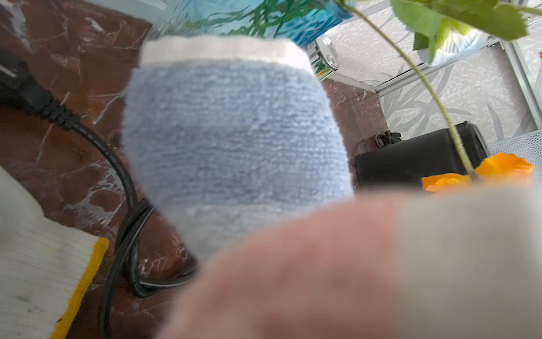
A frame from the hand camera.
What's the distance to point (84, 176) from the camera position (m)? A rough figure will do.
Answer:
Estimated at 0.23 m.
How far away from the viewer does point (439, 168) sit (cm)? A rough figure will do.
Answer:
44 cm.
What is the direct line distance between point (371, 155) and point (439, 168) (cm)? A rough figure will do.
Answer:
About 13 cm, straight-line.
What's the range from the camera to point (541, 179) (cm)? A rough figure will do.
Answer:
About 59 cm.
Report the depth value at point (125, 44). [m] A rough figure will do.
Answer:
0.27 m, roughly.
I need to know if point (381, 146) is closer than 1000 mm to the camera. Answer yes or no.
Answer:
Yes
